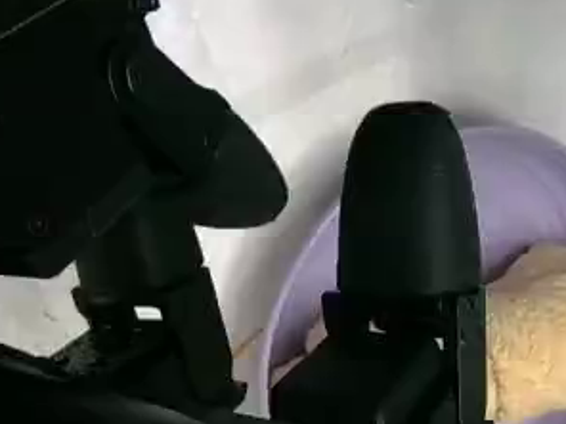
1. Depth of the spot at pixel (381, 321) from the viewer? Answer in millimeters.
112 millimeters
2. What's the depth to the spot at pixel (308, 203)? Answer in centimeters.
30.2 centimeters
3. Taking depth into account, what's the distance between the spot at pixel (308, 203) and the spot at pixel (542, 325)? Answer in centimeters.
11.0 centimeters
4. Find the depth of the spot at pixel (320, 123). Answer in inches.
11.7 inches
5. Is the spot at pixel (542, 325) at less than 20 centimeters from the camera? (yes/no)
no
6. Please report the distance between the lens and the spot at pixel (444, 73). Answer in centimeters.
31.7 centimeters
